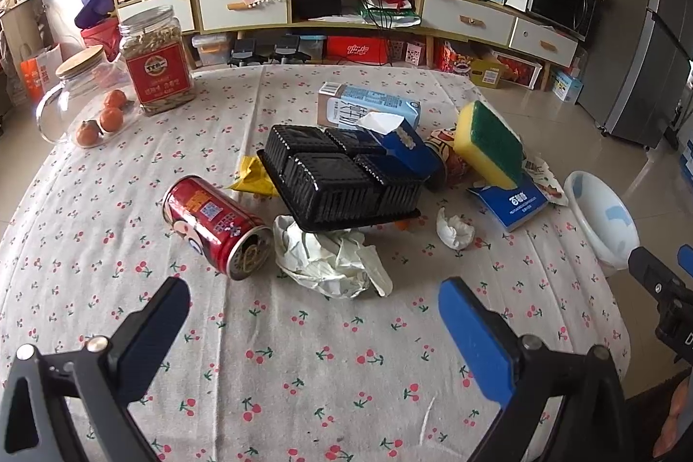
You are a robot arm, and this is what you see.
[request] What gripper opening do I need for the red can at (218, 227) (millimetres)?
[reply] Something like 47 mm.
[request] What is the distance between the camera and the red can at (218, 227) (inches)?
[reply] Depth: 7.8 in.
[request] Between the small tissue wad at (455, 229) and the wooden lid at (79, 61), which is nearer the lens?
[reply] That would be the small tissue wad.
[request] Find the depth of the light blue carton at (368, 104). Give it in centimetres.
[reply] About 32.1 cm.
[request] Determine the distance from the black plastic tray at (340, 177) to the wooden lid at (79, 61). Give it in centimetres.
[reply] Estimated: 39.7 cm.
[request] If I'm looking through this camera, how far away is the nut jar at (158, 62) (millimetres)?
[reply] Depth: 341 mm.
